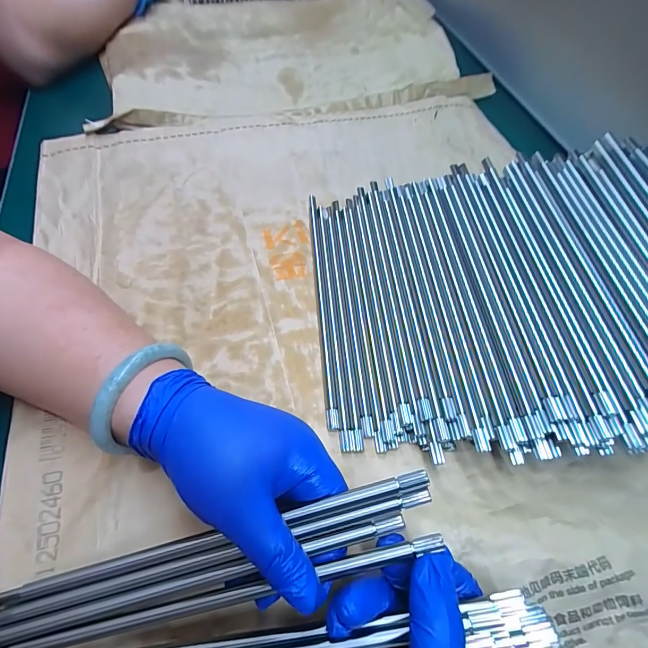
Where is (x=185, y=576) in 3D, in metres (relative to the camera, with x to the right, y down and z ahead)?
(-0.068, 0.124, 0.177)

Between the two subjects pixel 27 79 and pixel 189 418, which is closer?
pixel 189 418

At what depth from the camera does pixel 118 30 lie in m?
0.53

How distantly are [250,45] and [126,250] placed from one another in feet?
1.43

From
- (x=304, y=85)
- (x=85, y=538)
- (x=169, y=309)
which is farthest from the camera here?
(x=304, y=85)

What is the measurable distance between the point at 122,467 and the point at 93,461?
0.073ft

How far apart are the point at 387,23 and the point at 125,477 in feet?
2.44

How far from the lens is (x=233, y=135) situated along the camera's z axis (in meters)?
0.40

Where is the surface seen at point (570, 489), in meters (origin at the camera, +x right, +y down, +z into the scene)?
(0.162, 0.109, 0.237)

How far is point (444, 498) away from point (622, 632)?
0.11 meters

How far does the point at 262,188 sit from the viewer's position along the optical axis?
36.9cm

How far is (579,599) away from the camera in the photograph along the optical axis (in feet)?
0.64

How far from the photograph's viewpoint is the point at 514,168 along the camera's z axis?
0.33 meters

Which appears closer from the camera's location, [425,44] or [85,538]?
[85,538]

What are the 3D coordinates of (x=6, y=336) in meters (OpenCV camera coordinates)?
(-0.181, 0.007, 0.205)

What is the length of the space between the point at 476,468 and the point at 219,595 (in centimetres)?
17.4

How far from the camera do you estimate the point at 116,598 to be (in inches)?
7.05

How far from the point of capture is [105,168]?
359 mm

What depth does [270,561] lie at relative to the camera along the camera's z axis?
156 millimetres

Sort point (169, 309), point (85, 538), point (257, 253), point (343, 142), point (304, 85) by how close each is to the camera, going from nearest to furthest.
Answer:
1. point (85, 538)
2. point (169, 309)
3. point (257, 253)
4. point (343, 142)
5. point (304, 85)

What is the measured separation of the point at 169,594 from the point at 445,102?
22.12 inches

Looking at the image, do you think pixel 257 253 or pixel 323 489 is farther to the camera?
pixel 257 253

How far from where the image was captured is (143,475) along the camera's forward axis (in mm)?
224
